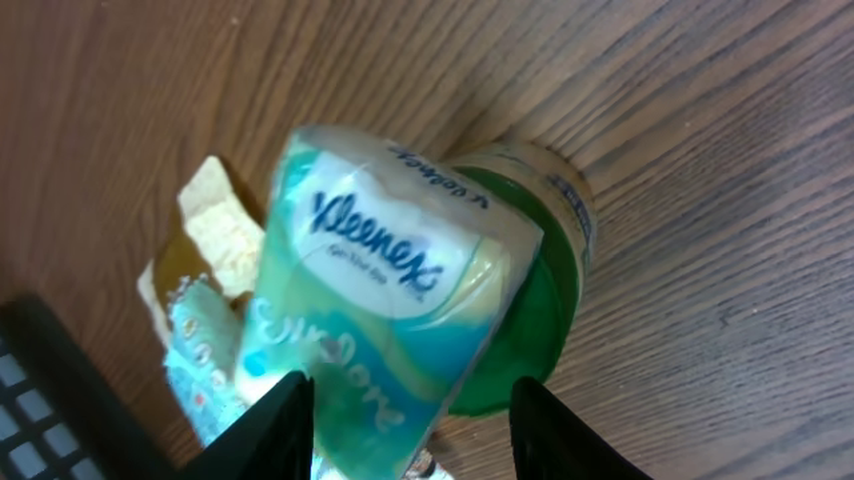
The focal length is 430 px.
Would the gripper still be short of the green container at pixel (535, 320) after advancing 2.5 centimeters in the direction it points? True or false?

false

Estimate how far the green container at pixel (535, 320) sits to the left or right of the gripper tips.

For the green container at pixel (535, 320): 2.6 centimeters right.

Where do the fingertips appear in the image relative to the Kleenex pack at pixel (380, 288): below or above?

The fingertips appear below the Kleenex pack at pixel (380, 288) in the image.

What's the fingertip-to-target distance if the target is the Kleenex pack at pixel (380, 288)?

My estimate: 3.0 centimeters.

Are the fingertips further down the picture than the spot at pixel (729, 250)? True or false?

True.

